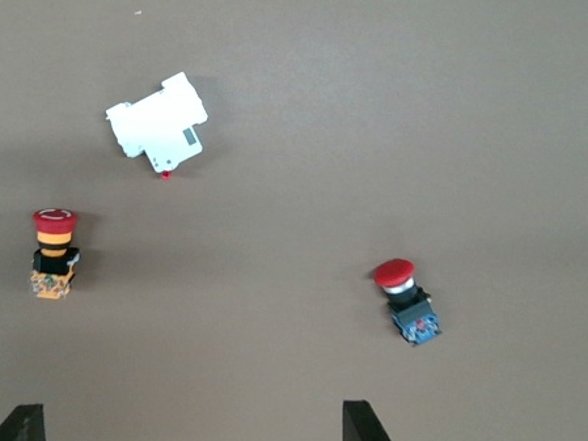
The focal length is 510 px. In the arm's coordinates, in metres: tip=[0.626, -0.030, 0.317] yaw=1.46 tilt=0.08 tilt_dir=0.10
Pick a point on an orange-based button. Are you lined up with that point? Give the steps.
Orange-based button: at (53, 254)
Where the gripper would land: (206, 225)
Error right in the picture: about -0.137 m
Error up in the picture: about -0.018 m
Picture right, in the arm's axes = (cos(yaw), sin(yaw)) = (cos(1.46), sin(1.46)) = (0.111, 0.994)
Picture up, in the arm's axes = (-sin(yaw), cos(yaw)) = (-0.994, 0.111)
Move = error right * picture right + error up * picture up = -0.137 * (0.111, 0.994) + (-0.018) * (-0.994, 0.111) = (0.003, -0.138) m
Target = tip + move = (0.626, -0.030) + (0.003, -0.138) = (0.629, -0.168) m
Length of the move = sqrt(0.003^2 + (-0.138)^2) = 0.138 m
Lined up (within 0.02 m)? 0.138 >= 0.02, so no
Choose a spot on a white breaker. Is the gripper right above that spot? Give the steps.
White breaker: at (157, 123)
Where the gripper would land: (206, 225)
Error right in the picture: about -0.039 m
Error up in the picture: about 0.094 m
Picture right, in the arm's axes = (cos(yaw), sin(yaw)) = (cos(1.46), sin(1.46)) = (0.111, 0.994)
Picture up, in the arm's axes = (-sin(yaw), cos(yaw)) = (-0.994, 0.111)
Move = error right * picture right + error up * picture up = -0.039 * (0.111, 0.994) + 0.094 * (-0.994, 0.111) = (-0.098, -0.028) m
Target = tip + move = (0.626, -0.030) + (-0.098, -0.028) = (0.528, -0.058) m
Length of the move = sqrt((-0.098)^2 + (-0.028)^2) = 0.102 m
Lined up (within 0.02 m)? 0.102 >= 0.02, so no
